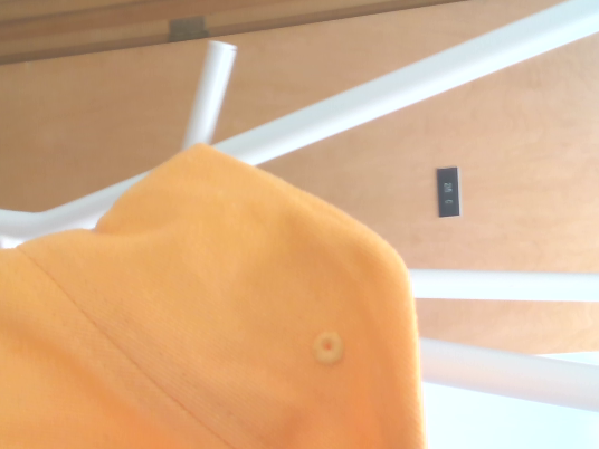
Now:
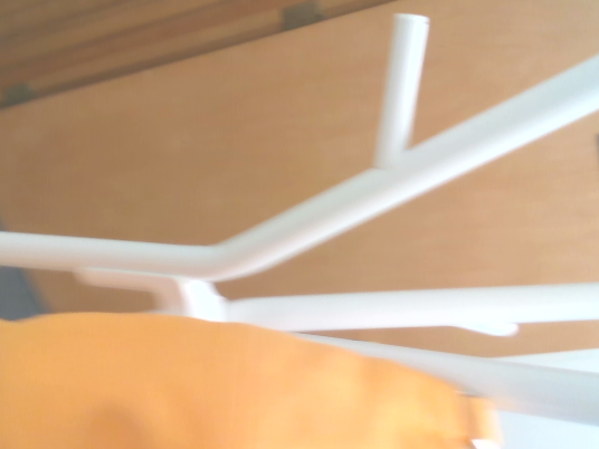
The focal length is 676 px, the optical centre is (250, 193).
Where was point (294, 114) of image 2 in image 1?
[173, 122]
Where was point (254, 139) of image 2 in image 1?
[132, 142]
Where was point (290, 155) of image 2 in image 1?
[165, 162]
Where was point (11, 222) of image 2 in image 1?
out of view
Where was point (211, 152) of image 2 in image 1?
[88, 151]
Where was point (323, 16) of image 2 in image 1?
[208, 33]
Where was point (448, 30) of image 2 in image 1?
[320, 62]
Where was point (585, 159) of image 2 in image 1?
[426, 191]
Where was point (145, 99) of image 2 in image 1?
[24, 91]
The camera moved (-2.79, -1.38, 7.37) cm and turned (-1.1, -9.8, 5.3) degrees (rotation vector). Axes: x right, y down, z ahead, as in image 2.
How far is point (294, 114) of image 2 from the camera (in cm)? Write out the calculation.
Same point in image 1: (173, 122)
Lens distortion: small
With the camera's turn undone = (173, 122) rotated by (1.1, 9.8, -5.3) degrees = (282, 111)
Parallax in x = 282 − 294 = -12 px
Pixels from centre = 282 − 250 = 32 px
Depth = (focal length × move right − pixels from centre × move ahead) ÷ parallax = (676 × (-2.79) − 32 × 7.37) ÷ (-12) = (-1886.04 − 235.84) ÷ (-12) = -2121.88 ÷ (-12) = 176.8 cm
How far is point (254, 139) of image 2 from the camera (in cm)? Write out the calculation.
Same point in image 1: (132, 142)
Lens distortion: small
With the camera's turn undone = (132, 142) rotated by (1.1, 9.8, -5.3) degrees = (244, 135)
Parallax in x = 244 − 254 = -10 px
Pixels from centre = 244 − 250 = -6 px
Depth = (focal length × move right − pixels from centre × move ahead) ÷ parallax = (676 × (-2.79) − (-6) × 7.37) ÷ (-10) = (-1886.04 − (-44.22)) ÷ (-10) = -1841.82 ÷ (-10) = 184.2 cm
